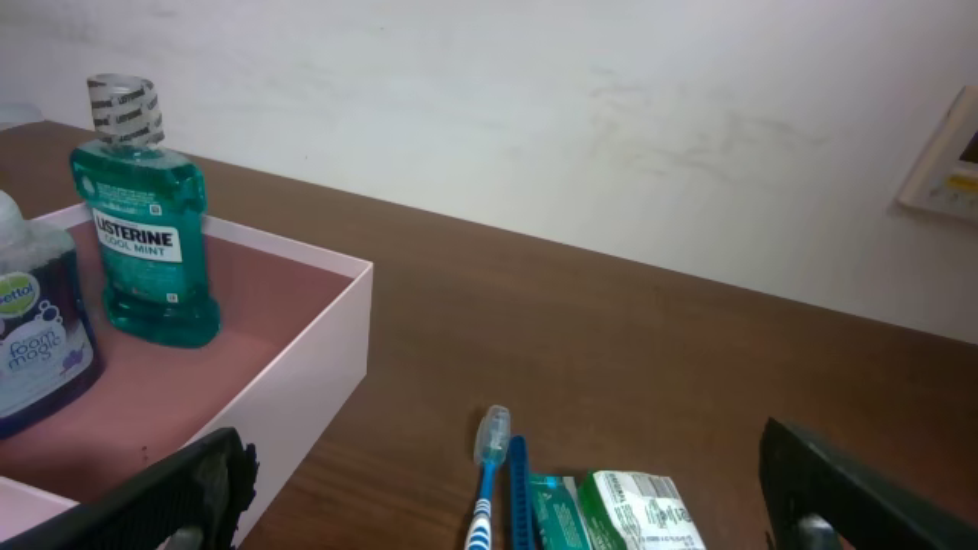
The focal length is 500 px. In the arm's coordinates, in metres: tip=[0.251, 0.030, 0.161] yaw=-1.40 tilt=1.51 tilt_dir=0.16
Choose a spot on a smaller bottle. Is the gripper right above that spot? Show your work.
Smaller bottle: pixel (31, 344)
Where the gripper would land: below the image
Error right in the image ≈ -0.221 m
Error up in the image ≈ 0.141 m
Image right, in the arm's axes = (cos(yaw), sin(yaw)) = (cos(-1.40), sin(-1.40)) = (0.170, -0.985)
Image up, in the arm's axes = (-sin(yaw), cos(yaw)) = (0.985, 0.170)
Move = error right * image right + error up * image up = -0.221 * (0.170, -0.985) + 0.141 * (0.985, 0.170) = (0.101, 0.242) m
New position = tip + move = (0.251, 0.030) + (0.101, 0.242) = (0.352, 0.272) m
Length of the move = sqrt(0.101^2 + 0.242^2) = 0.262 m
Lined up (within 0.02 m)? 0.262 >= 0.02, so no
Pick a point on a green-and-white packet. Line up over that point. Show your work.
Green-and-white packet: pixel (627, 512)
Where the gripper would land: below the image
Error right in the image ≈ 0.101 m
Error up in the image ≈ 0.100 m
Image right, in the arm's axes = (cos(yaw), sin(yaw)) = (cos(-1.40), sin(-1.40)) = (0.170, -0.985)
Image up, in the arm's axes = (-sin(yaw), cos(yaw)) = (0.985, 0.170)
Move = error right * image right + error up * image up = 0.101 * (0.170, -0.985) + 0.100 * (0.985, 0.170) = (0.116, -0.082) m
New position = tip + move = (0.251, 0.030) + (0.116, -0.082) = (0.367, -0.052) m
Length of the move = sqrt(0.116^2 + (-0.082)^2) = 0.142 m
Lined up before the move (within 0.02 m)? 0.142 >= 0.02, so no
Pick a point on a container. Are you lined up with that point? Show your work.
Container: pixel (330, 344)
Where the gripper would land: below the image
Error right in the image ≈ -0.070 m
Error up in the image ≈ 0.160 m
Image right, in the arm's axes = (cos(yaw), sin(yaw)) = (cos(-1.40), sin(-1.40)) = (0.170, -0.985)
Image up, in the arm's axes = (-sin(yaw), cos(yaw)) = (0.985, 0.170)
Move = error right * image right + error up * image up = -0.070 * (0.170, -0.985) + 0.160 * (0.985, 0.170) = (0.146, 0.096) m
New position = tip + move = (0.251, 0.030) + (0.146, 0.096) = (0.397, 0.126) m
Length of the move = sqrt(0.146^2 + 0.096^2) = 0.175 m
Lined up (within 0.02 m)? 0.175 >= 0.02, so no
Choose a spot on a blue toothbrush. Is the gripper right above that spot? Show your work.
Blue toothbrush: pixel (489, 474)
Where the gripper would land: below the image
Error right in the image ≈ 0.033 m
Error up in the image ≈ 0.136 m
Image right, in the arm's axes = (cos(yaw), sin(yaw)) = (cos(-1.40), sin(-1.40)) = (0.170, -0.985)
Image up, in the arm's axes = (-sin(yaw), cos(yaw)) = (0.985, 0.170)
Move = error right * image right + error up * image up = 0.033 * (0.170, -0.985) + 0.136 * (0.985, 0.170) = (0.140, -0.009) m
New position = tip + move = (0.251, 0.030) + (0.140, -0.009) = (0.391, 0.021) m
Length of the move = sqrt(0.140^2 + (-0.009)^2) = 0.140 m
Lined up (within 0.02 m)? 0.140 >= 0.02, so no
